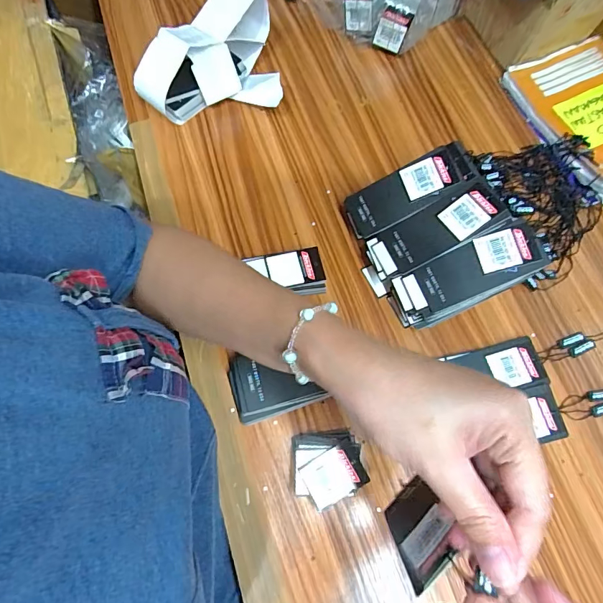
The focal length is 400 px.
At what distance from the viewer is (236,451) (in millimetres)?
358

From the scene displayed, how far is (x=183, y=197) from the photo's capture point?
17.71 inches

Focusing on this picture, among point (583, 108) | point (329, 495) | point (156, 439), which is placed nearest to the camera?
point (156, 439)

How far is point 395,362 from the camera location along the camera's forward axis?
18.9cm

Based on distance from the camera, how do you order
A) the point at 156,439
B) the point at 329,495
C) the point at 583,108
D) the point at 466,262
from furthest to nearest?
the point at 583,108
the point at 466,262
the point at 329,495
the point at 156,439

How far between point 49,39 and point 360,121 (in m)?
0.407

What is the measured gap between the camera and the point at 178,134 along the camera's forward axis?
1.552 ft

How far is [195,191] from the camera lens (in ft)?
1.484

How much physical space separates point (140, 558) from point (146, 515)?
0.059 ft

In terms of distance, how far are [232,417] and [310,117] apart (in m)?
0.363

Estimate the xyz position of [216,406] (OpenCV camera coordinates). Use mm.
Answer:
(-79, 97, 368)

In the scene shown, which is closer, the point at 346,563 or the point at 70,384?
the point at 70,384

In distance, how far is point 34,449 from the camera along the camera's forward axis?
0.162 meters

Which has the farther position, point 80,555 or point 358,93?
point 358,93

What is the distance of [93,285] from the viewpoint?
0.215 meters

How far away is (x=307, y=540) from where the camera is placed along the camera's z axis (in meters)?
0.337

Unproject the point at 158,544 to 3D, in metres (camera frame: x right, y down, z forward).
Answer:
(-0.073, 0.124, 0.202)

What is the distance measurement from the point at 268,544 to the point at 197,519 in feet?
0.290

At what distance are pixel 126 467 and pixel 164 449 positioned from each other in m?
0.025

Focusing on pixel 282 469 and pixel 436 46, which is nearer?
pixel 282 469

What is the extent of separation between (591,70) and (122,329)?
62.8 cm

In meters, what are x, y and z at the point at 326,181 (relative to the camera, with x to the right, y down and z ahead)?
(0.028, -0.137, 0.456)

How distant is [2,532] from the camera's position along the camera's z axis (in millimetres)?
145
